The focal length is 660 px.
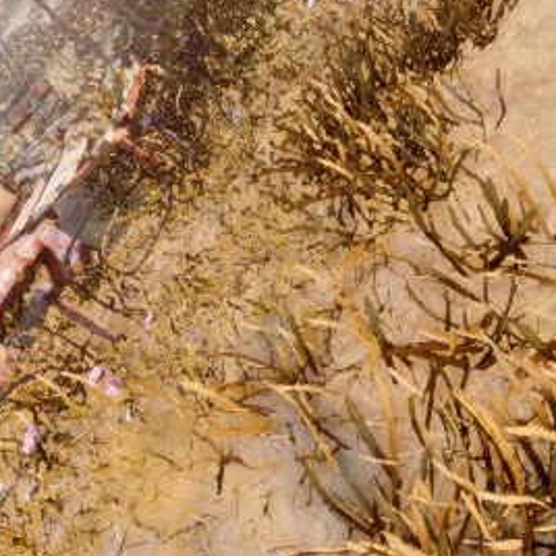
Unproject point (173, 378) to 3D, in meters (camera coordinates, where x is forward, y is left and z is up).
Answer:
(4.41, 0.64, -0.56)

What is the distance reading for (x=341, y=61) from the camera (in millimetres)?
4259

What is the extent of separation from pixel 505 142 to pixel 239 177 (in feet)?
9.41

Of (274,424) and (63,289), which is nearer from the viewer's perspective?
(274,424)

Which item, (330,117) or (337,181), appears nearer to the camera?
(337,181)

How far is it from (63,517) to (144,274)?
213 cm

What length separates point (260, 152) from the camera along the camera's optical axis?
559cm

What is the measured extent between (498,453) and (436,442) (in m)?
0.49

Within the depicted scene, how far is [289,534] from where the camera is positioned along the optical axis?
2.96 m

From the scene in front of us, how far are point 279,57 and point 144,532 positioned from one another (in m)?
4.87

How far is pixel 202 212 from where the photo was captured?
5.60 meters

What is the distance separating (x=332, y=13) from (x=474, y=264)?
423 cm

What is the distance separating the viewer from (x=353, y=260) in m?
3.30

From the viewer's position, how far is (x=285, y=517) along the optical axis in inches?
119

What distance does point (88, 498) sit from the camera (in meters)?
4.37

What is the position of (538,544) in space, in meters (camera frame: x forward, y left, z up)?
(1.95, -0.70, -0.68)

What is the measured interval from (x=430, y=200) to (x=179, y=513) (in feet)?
6.38

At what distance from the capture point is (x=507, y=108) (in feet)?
11.1

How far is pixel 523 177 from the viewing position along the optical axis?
9.56ft

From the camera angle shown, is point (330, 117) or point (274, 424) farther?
point (330, 117)

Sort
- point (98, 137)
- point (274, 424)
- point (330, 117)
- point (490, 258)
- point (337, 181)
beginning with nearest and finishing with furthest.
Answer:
point (490, 258), point (274, 424), point (337, 181), point (330, 117), point (98, 137)

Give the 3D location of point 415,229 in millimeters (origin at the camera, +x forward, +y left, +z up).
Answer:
(3315, -695, 270)

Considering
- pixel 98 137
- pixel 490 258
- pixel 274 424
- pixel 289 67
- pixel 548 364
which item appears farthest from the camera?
pixel 98 137
